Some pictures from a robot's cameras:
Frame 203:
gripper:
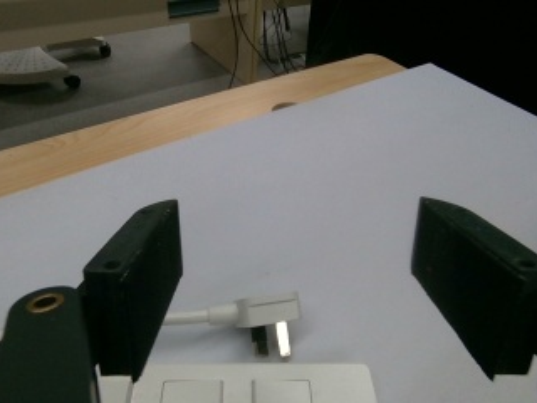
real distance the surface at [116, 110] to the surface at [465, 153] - 1.38 m
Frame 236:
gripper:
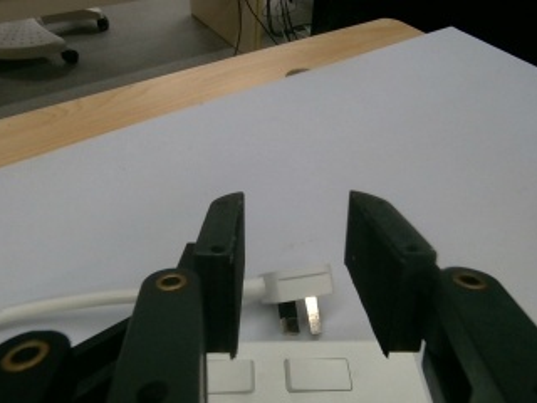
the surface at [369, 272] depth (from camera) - 0.09 m
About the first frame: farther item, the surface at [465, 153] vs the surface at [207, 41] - the surface at [207, 41]
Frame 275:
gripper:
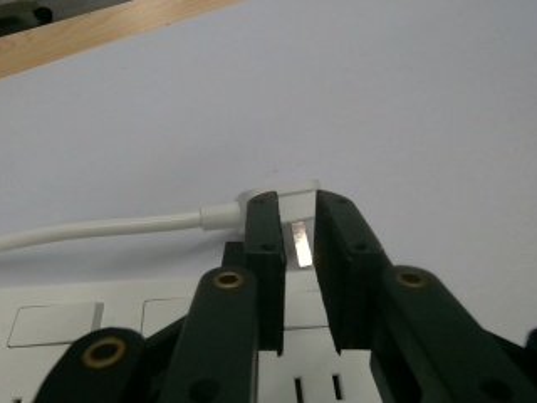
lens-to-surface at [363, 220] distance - 0.09 m
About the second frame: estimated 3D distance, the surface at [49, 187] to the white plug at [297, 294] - 0.19 m
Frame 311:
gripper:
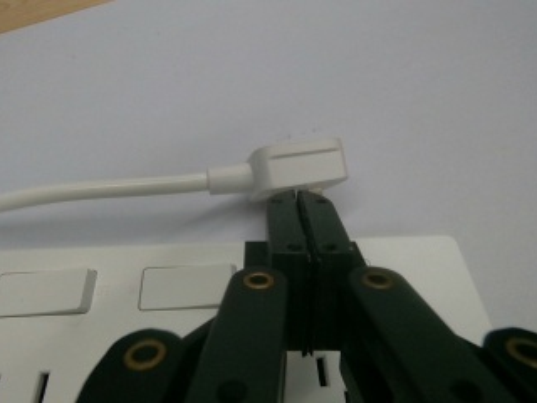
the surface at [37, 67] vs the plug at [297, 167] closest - the plug at [297, 167]
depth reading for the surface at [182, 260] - 0.12 m
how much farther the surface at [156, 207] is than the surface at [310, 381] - 0.07 m
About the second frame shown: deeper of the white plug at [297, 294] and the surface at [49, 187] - the surface at [49, 187]
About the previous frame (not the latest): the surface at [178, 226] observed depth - 0.15 m
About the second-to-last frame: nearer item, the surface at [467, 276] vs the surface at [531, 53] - the surface at [467, 276]
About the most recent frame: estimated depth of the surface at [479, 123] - 0.20 m
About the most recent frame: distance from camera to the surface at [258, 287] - 0.07 m
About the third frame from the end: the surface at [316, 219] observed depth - 0.26 m
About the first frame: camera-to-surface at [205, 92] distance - 1.60 m
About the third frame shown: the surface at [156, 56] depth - 0.26 m
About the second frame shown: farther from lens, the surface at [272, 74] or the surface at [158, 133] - the surface at [272, 74]
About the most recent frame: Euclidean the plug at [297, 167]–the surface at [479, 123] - 0.13 m
